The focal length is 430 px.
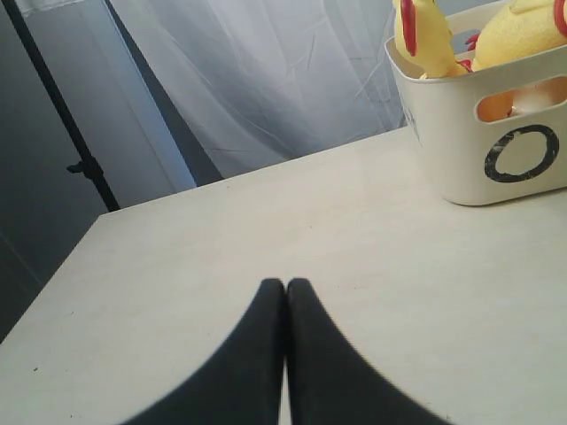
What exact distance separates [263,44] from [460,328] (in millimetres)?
626

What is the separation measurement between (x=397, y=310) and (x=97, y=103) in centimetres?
89.4

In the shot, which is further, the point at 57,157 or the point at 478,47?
the point at 57,157

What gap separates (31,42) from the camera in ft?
2.423

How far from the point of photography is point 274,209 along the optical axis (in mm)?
586

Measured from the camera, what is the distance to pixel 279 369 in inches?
3.51

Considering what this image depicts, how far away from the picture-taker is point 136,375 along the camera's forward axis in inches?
15.82

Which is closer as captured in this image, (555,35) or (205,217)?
(555,35)

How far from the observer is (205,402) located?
0.209ft

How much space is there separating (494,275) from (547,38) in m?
0.214

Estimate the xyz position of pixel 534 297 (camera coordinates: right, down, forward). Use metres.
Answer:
(0.192, 0.080, 0.335)

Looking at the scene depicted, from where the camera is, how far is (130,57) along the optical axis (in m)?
0.948

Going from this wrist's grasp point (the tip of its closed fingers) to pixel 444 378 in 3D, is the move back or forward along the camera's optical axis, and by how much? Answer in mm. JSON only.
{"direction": "forward", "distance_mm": 183}

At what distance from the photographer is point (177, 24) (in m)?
0.835

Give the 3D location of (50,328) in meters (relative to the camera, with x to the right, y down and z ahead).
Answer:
(-0.272, 0.159, 0.516)

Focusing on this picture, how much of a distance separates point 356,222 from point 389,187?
0.076 m

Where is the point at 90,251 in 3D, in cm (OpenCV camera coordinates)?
(-28.8, 8.8, 66.0)

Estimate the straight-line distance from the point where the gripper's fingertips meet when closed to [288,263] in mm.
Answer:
355

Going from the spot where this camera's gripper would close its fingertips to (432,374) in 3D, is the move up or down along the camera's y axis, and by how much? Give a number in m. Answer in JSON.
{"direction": "down", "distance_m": 0.096}

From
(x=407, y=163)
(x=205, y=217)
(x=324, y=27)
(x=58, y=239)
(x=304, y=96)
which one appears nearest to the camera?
(x=407, y=163)

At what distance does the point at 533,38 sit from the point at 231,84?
0.591 meters

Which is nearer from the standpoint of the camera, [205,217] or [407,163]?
[407,163]

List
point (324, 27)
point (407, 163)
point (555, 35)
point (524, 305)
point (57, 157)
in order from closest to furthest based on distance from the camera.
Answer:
point (524, 305)
point (555, 35)
point (407, 163)
point (324, 27)
point (57, 157)

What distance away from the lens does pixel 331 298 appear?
1.326ft

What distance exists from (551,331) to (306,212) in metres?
0.298

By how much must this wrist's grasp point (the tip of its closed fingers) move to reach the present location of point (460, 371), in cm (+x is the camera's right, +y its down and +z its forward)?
(12.1, 9.1, 18.4)

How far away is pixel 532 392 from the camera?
0.275 metres
